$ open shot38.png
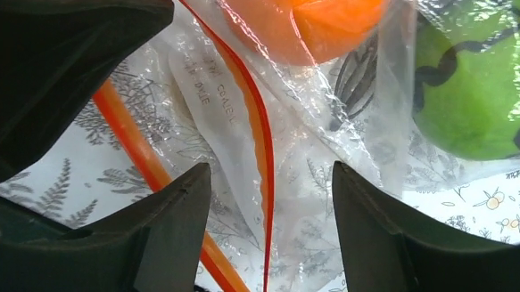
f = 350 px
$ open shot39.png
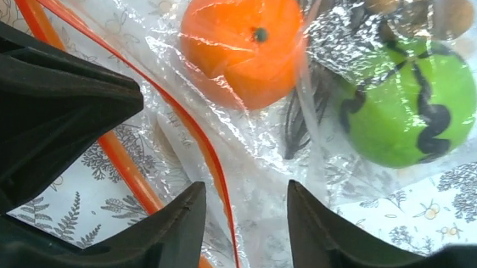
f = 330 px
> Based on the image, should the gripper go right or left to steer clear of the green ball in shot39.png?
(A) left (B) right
A
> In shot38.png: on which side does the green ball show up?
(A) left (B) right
B
